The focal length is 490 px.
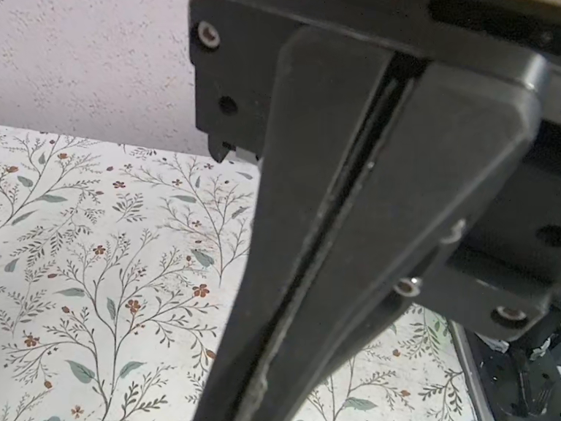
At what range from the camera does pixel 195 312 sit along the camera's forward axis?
0.488 meters

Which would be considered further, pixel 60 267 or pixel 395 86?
pixel 60 267

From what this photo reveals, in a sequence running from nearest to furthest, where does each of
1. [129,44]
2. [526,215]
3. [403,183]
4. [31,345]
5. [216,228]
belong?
[403,183] < [526,215] < [31,345] < [216,228] < [129,44]

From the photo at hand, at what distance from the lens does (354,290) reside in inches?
3.46

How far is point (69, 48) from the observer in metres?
0.705

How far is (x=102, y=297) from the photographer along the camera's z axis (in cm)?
47.6

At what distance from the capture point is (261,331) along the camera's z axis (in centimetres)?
8.6

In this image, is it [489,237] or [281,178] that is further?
[489,237]

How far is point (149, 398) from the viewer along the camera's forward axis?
1.315 feet

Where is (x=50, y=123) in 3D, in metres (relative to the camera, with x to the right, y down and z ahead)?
(-0.380, -0.137, 0.762)

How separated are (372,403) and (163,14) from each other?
21.05 inches

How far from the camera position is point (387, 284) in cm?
9.0

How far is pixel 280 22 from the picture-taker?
0.353ft

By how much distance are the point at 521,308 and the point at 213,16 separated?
9.8 cm

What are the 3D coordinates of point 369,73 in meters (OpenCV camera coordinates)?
(0.015, -0.024, 0.102)

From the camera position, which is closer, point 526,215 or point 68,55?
point 526,215

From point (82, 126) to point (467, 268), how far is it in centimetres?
75.0

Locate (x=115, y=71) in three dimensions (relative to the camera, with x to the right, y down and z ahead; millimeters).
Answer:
(-252, -196, 726)

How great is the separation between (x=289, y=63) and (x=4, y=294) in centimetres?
45.7

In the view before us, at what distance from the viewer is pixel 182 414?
0.398 metres

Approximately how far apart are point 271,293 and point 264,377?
0.045 ft

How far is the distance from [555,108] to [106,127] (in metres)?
0.746

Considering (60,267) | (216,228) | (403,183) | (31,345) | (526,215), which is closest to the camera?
(403,183)
